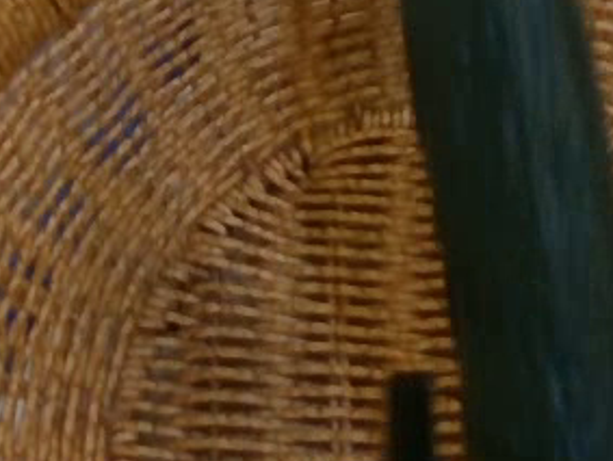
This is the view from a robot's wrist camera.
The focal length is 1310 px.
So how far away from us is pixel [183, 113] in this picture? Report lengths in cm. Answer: Somewhere near 31.3cm.
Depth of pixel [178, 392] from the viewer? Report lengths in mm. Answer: I'd say 307mm.
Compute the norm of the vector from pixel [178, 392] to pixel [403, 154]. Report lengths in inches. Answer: 3.3in or so.
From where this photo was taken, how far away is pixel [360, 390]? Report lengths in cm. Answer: Pixel [360, 390] sits about 30.5cm away.
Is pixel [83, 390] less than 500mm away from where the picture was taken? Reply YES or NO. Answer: YES
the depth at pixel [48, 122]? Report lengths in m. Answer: Its depth is about 0.289m.
